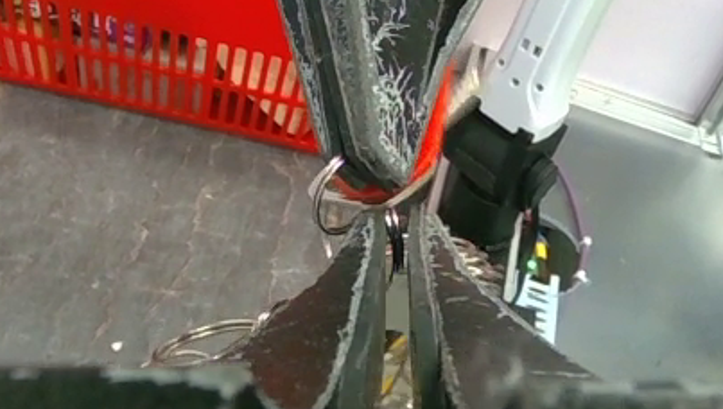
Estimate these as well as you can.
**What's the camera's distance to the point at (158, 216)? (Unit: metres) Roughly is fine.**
Estimated at 0.64 metres.

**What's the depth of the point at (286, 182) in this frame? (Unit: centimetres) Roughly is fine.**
Roughly 70 centimetres from the viewpoint.

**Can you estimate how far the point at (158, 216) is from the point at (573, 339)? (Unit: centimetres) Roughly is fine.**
It comes to 35 centimetres.

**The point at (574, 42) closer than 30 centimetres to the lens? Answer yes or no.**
no

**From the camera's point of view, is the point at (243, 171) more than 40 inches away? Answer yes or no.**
no

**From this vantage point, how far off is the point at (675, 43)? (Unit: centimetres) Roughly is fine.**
I'd say 85 centimetres.

